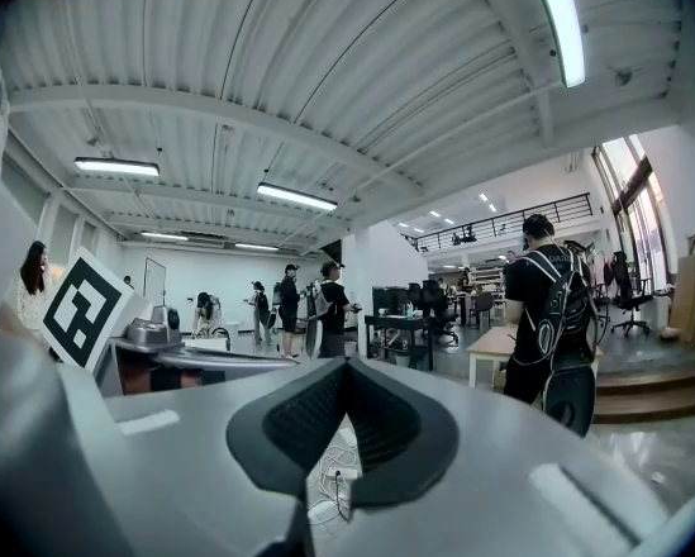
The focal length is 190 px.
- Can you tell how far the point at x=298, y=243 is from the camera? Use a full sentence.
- The image puts the point at x=298, y=243 at a depth of 16.4ft.
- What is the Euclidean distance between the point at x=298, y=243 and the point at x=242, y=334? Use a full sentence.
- Going straight from the point at x=298, y=243 to the point at x=242, y=334 covers 10.8ft.
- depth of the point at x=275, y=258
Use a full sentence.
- From the lens, the point at x=275, y=258 is about 18.9ft away.
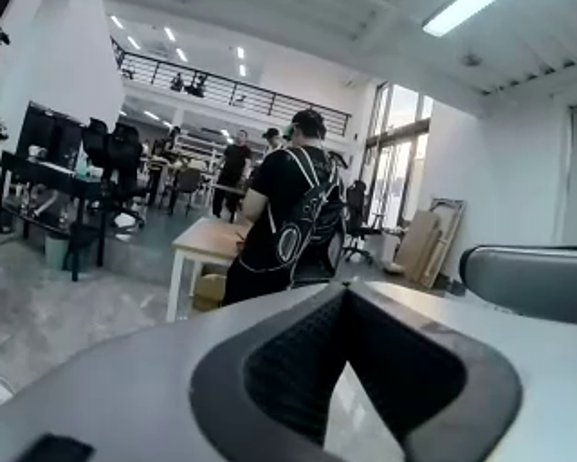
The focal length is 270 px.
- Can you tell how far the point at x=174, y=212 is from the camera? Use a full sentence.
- The image puts the point at x=174, y=212 at a depth of 14.9ft.
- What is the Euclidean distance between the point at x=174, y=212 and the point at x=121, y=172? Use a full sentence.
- Going straight from the point at x=174, y=212 to the point at x=121, y=172 covers 5.6ft.
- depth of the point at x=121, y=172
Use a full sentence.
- From the lens, the point at x=121, y=172 is about 9.4ft away.
